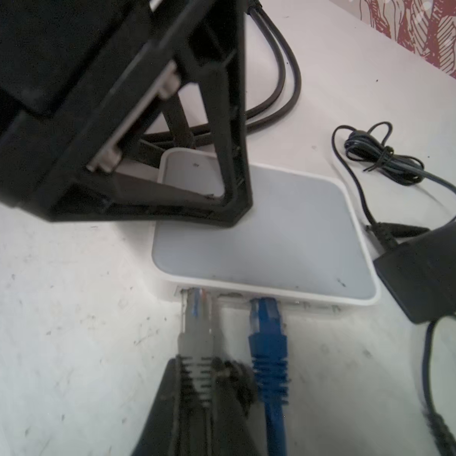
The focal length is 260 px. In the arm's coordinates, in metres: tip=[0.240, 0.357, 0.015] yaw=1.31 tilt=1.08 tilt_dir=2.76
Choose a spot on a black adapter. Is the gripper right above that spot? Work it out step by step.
Black adapter: at (440, 268)
Where the gripper would land: (192, 370)
Error right in the image ≈ 0.117 m
Error up in the image ≈ 0.039 m
Image right, in the arm's axes = (cos(yaw), sin(yaw)) = (cos(1.31), sin(1.31)) = (0.258, 0.966)
Image up, in the arm's axes = (-sin(yaw), cos(yaw)) = (-0.966, 0.258)
Move = error right × image right + error up × image up = 0.117 × (0.258, 0.966) + 0.039 × (-0.966, 0.258) = (-0.007, 0.123) m
Target = tip + move = (0.240, 0.357) + (-0.007, 0.123) = (0.233, 0.480) m
Distance to move = √((-0.007)² + 0.123²) = 0.123 m
Lined up (within 0.02 m)? 0.123 ≥ 0.02, so no
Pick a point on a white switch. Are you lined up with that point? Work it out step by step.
White switch: at (265, 244)
Where the gripper would land: (192, 370)
Error right in the image ≈ 0.029 m
Error up in the image ≈ 0.045 m
Image right, in the arm's axes = (cos(yaw), sin(yaw)) = (cos(1.31), sin(1.31)) = (0.258, 0.966)
Image up, in the arm's axes = (-sin(yaw), cos(yaw)) = (-0.966, 0.258)
Move = error right × image right + error up × image up = 0.029 × (0.258, 0.966) + 0.045 × (-0.966, 0.258) = (-0.036, 0.040) m
Target = tip + move = (0.240, 0.357) + (-0.036, 0.040) = (0.204, 0.397) m
Distance to move = √((-0.036)² + 0.040²) = 0.054 m
Lined up (within 0.02 m)? 0.054 ≥ 0.02, so no
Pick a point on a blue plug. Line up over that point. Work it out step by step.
Blue plug: at (265, 316)
Where the gripper would land: (192, 370)
Error right in the image ≈ 0.027 m
Error up in the image ≈ 0.016 m
Image right, in the arm's axes = (cos(yaw), sin(yaw)) = (cos(1.31), sin(1.31)) = (0.258, 0.966)
Image up, in the arm's axes = (-sin(yaw), cos(yaw)) = (-0.966, 0.258)
Move = error right × image right + error up × image up = 0.027 × (0.258, 0.966) + 0.016 × (-0.966, 0.258) = (-0.008, 0.030) m
Target = tip + move = (0.240, 0.357) + (-0.008, 0.030) = (0.232, 0.387) m
Distance to move = √((-0.008)² + 0.030²) = 0.031 m
Lined up already (within 0.02 m)? 0.031 ≥ 0.02, so no
